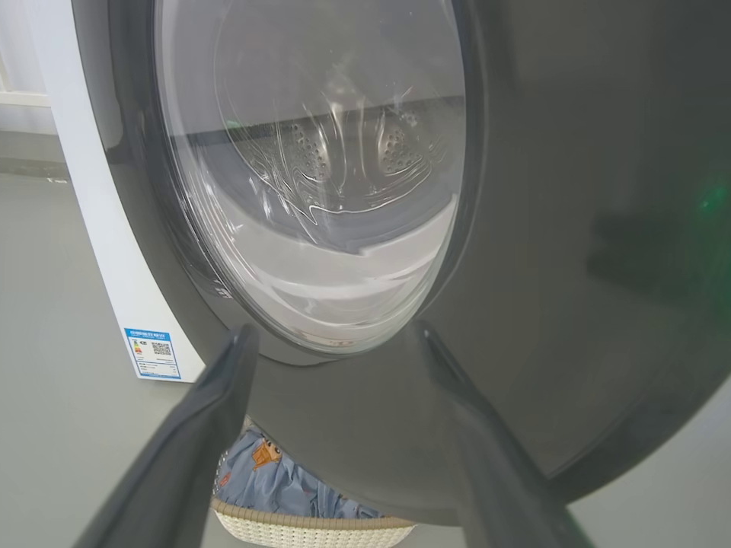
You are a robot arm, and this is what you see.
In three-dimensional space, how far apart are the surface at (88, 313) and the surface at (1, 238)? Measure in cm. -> 42.1
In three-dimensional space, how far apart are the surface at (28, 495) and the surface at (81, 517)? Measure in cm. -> 7.9
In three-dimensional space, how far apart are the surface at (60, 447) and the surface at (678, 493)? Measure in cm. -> 90.5
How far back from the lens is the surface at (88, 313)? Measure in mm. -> 690
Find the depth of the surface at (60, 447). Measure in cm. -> 48.5
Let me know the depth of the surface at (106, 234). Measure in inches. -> 17.0
